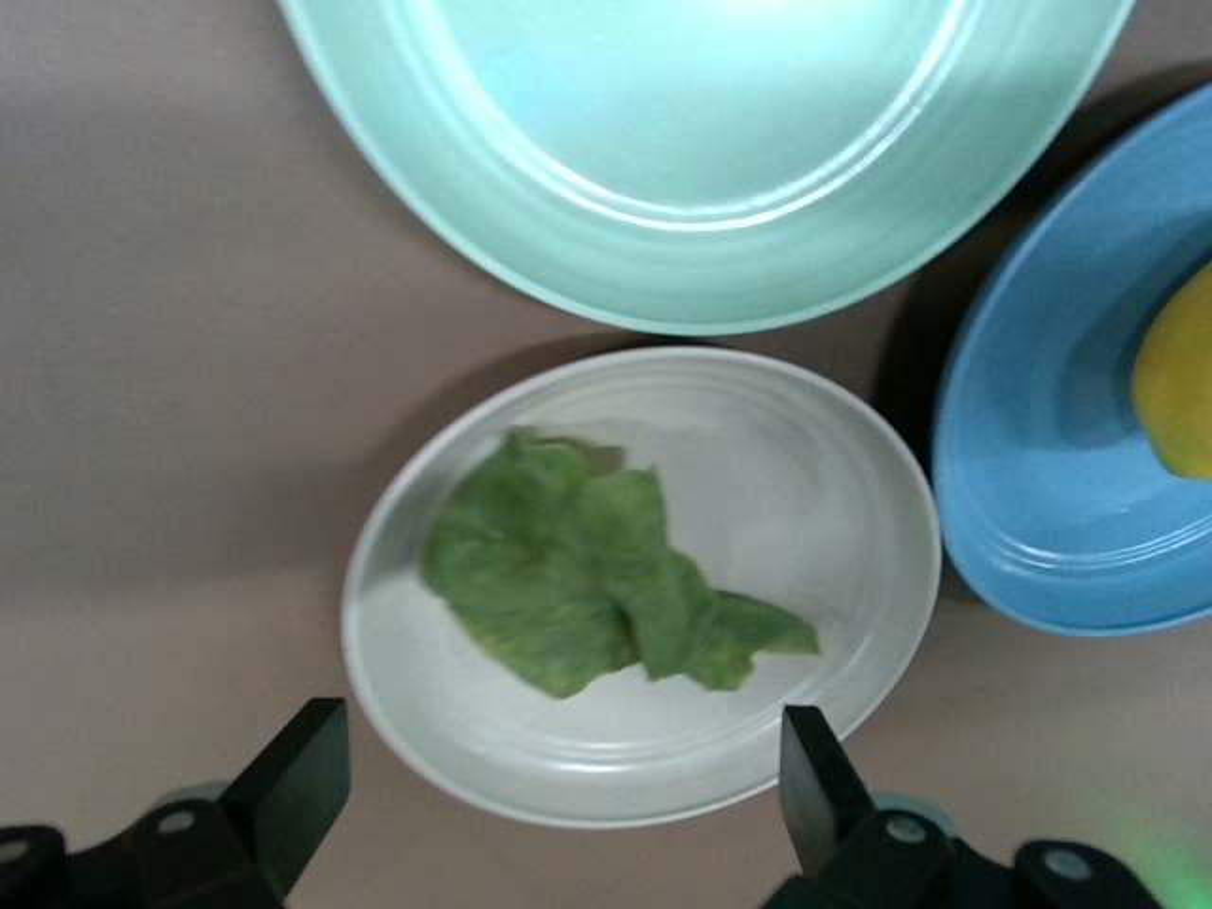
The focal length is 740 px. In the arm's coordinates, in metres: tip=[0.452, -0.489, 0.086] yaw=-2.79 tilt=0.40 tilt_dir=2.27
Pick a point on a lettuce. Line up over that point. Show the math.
Lettuce: pixel (550, 553)
Where the gripper would land: (543, 557)
Gap right in the picture ≈ 0.001 m
Gap up in the picture ≈ 0.001 m
Picture right, in the arm's axes = (cos(yaw), sin(yaw)) = (cos(-2.79), sin(-2.79)) = (-0.939, -0.344)
Picture up, in the arm's axes = (-sin(yaw), cos(yaw)) = (0.344, -0.939)
Move = gap right × picture right + gap up × picture up = 0.001 × (-0.939, -0.344) + 0.001 × (0.344, -0.939) = (-0.001, -0.001) m
New position = tip + move = (0.452, -0.489) + (-0.001, -0.001) = (0.451, -0.490) m
Length of the move = √((-0.001)² + (-0.001)²) = 0.001 m
Already lined up (within 0.02 m)? 0.001 < 0.02, so yes
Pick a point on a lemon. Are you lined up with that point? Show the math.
Lemon: pixel (1171, 370)
Where the gripper would land: (543, 557)
Gap right in the picture ≈ 0.196 m
Gap up in the picture ≈ 0.050 m
Picture right, in the arm's axes = (cos(yaw), sin(yaw)) = (cos(-2.79), sin(-2.79)) = (-0.939, -0.344)
Picture up, in the arm's axes = (-sin(yaw), cos(yaw)) = (0.344, -0.939)
Move = gap right × picture right + gap up × picture up = 0.196 × (-0.939, -0.344) + 0.050 × (0.344, -0.939) = (-0.167, -0.114) m
New position = tip + move = (0.452, -0.489) + (-0.167, -0.114) = (0.285, -0.603) m
Length of the move = √((-0.167)² + (-0.114)²) = 0.202 m
Lined up (within 0.02 m)? 0.202 ≥ 0.02, so no
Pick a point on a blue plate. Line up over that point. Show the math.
Blue plate: pixel (1070, 531)
Where the gripper would land: (543, 557)
Gap right in the picture ≈ 0.198 m
Gap up in the picture ≈ -0.021 m (measured parallel to the ground, though from here the point appears above the landing spot)
Picture right, in the arm's axes = (cos(yaw), sin(yaw)) = (cos(-2.79), sin(-2.79)) = (-0.939, -0.344)
Picture up, in the arm's axes = (-sin(yaw), cos(yaw)) = (0.344, -0.939)
Move = gap right × picture right + gap up × picture up = 0.198 × (-0.939, -0.344) + (-0.021) × (0.344, -0.939) = (-0.193, -0.048) m
New position = tip + move = (0.452, -0.489) + (-0.193, -0.048) = (0.259, -0.537) m
Length of the move = √((-0.193)² + (-0.048)²) = 0.199 m
Already lined up (within 0.02 m)? 0.199 ≥ 0.02, so no
